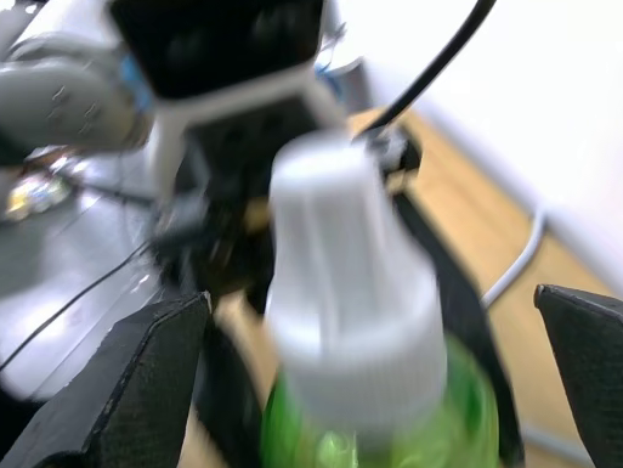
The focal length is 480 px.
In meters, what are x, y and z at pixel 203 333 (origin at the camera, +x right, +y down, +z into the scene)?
(-0.021, 0.020, 0.093)

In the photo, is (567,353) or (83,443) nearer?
(83,443)

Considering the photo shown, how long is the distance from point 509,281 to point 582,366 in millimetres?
298

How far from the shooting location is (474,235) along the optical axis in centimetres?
40.6

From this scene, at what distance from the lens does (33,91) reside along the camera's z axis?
0.213 meters

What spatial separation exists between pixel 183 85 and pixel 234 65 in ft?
0.044

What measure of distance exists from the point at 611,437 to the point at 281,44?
10.8 centimetres

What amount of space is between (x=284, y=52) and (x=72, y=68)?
134 mm

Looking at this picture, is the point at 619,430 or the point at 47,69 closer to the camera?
the point at 619,430

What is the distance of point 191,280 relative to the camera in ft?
0.437

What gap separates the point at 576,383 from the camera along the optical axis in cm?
8.4

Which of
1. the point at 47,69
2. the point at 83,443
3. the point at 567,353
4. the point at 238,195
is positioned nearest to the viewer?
the point at 83,443

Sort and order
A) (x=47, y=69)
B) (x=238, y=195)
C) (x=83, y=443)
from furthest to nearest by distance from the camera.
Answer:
(x=47, y=69), (x=238, y=195), (x=83, y=443)

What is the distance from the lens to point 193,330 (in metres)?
0.092

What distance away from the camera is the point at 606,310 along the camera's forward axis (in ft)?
0.250

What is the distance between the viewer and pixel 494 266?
37.7cm

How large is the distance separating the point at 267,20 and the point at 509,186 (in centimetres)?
38.1

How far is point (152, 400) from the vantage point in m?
0.072

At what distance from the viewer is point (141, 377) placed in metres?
0.070

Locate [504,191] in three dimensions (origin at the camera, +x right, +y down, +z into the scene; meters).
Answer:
(0.181, -0.039, 0.436)

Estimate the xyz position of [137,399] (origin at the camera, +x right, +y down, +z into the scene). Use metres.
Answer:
(-0.025, 0.024, 0.068)

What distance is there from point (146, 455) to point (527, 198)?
424 millimetres
